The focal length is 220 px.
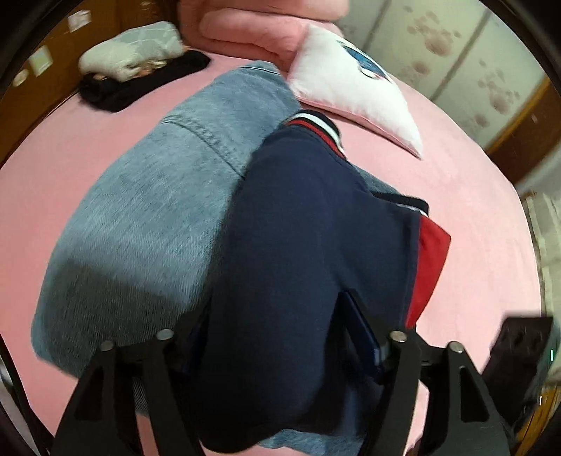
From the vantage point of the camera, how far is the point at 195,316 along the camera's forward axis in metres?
0.082

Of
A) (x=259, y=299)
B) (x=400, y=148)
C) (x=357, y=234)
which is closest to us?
(x=259, y=299)

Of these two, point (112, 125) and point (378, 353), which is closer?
point (378, 353)

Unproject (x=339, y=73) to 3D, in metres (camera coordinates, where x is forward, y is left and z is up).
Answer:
(0.373, -0.138, 0.375)

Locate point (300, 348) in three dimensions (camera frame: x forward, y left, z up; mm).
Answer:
(80, -9, -45)

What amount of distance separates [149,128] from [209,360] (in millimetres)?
453

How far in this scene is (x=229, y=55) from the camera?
0.532 meters

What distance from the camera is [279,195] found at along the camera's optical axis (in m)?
0.112

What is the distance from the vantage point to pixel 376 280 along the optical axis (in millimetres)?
115

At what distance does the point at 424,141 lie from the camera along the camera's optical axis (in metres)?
0.553

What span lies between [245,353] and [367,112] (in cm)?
51.7

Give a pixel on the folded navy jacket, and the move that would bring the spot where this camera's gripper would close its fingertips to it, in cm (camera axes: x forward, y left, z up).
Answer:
[297,245], offset (-3.0, -0.9, 3.2)

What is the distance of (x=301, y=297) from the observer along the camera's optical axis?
0.297ft

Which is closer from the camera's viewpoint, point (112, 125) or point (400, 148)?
point (112, 125)

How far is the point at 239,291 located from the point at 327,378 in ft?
0.187

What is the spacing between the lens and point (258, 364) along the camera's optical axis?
0.238ft

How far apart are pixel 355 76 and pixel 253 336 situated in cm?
54.7

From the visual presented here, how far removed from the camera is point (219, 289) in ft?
0.309

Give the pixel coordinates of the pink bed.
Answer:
[473,210]

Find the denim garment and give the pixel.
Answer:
(148,218)
